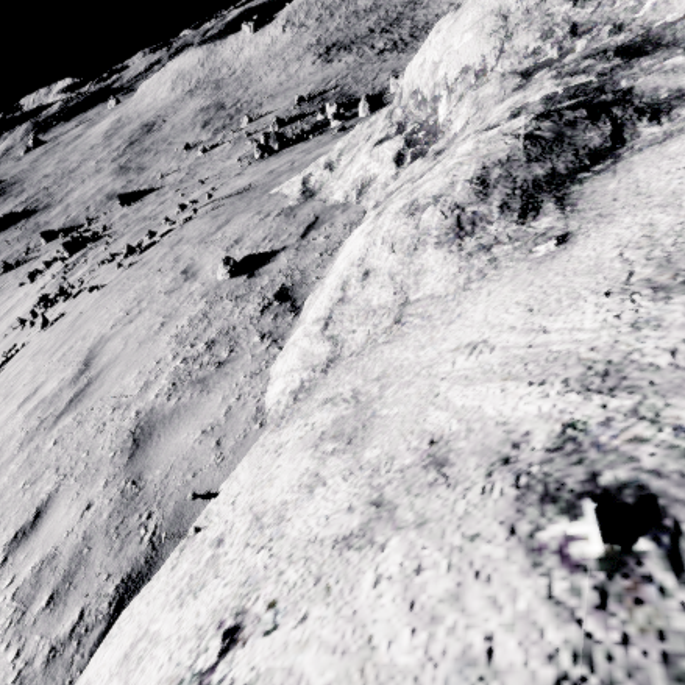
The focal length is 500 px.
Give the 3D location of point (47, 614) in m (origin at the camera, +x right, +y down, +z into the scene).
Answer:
(-1.87, 1.71, 3.02)

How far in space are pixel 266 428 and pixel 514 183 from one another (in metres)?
2.54

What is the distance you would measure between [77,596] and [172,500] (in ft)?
2.59

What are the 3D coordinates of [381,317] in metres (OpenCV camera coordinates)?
(0.27, -0.18, 3.55)

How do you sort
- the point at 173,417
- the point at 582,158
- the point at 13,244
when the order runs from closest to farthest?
the point at 582,158, the point at 173,417, the point at 13,244

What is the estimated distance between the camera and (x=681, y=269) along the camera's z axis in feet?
6.92

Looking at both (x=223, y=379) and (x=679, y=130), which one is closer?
(x=679, y=130)

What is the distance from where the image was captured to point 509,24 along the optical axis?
6.18 m

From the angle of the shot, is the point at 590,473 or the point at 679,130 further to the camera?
the point at 679,130

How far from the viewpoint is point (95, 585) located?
3017mm

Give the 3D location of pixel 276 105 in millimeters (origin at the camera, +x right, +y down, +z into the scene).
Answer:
(-7884, -27936, 58880)

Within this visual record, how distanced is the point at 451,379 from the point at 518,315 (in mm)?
485

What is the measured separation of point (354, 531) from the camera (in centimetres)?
181

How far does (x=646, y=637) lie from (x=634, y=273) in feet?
5.35

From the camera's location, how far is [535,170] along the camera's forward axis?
12.4 ft

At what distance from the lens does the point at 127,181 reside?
6222 cm

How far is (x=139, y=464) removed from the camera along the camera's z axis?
3933 millimetres

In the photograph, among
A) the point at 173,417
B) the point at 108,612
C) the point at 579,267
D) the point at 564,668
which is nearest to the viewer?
the point at 564,668

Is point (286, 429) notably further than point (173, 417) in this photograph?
No

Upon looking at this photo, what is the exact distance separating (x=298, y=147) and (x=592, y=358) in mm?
30071

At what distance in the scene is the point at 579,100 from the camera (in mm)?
4518

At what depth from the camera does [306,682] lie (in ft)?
4.42

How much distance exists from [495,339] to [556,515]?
117 cm
